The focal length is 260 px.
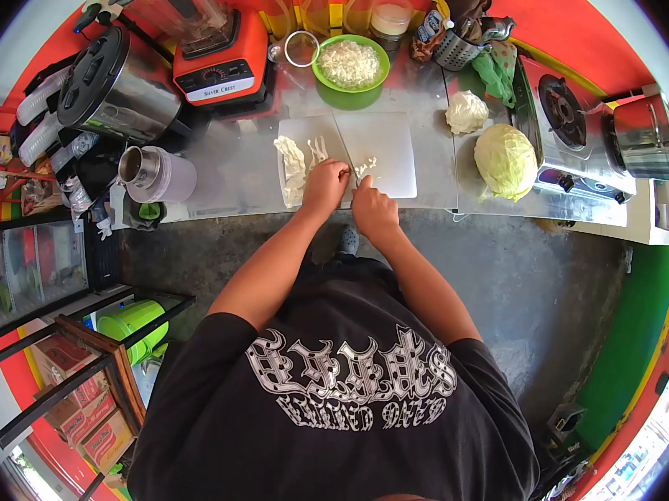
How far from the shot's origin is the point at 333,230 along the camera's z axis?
1.350 metres

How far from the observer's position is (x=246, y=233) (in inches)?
53.58

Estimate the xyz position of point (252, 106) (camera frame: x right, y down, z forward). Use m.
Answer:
(-0.204, -0.362, 0.545)

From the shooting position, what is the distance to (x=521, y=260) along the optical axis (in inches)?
53.04

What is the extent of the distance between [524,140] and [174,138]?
87.6 centimetres

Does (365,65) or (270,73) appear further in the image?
(270,73)

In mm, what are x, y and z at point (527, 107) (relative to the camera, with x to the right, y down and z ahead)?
(506, -375, 447)

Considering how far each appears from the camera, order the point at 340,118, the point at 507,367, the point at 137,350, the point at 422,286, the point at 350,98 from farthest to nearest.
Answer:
the point at 507,367 → the point at 137,350 → the point at 350,98 → the point at 340,118 → the point at 422,286

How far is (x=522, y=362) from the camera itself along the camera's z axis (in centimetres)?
142.8

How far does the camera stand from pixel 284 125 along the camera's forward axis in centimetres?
54.0

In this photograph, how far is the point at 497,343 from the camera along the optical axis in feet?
4.697

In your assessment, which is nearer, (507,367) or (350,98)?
(350,98)

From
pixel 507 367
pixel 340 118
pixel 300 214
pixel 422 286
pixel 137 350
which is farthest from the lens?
pixel 507 367

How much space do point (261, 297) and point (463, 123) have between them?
55.5cm

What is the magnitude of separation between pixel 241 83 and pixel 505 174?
59.6 cm

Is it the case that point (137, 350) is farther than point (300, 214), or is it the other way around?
point (137, 350)

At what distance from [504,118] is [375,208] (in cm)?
53.6

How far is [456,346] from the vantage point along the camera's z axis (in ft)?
1.097

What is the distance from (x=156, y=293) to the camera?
1.403 m

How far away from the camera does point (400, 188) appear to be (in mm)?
548

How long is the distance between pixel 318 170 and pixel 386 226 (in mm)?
163

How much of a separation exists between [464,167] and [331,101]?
1.276ft

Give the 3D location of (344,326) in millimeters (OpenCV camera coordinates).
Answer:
(12, 90, 295)
